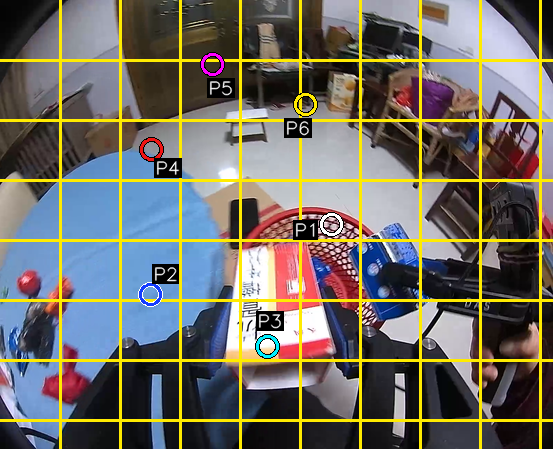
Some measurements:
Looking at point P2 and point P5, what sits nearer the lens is point P2.
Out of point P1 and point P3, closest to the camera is point P3.
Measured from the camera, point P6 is 1936 mm away.
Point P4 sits 1540 mm from the camera.
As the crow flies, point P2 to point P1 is 312 mm.
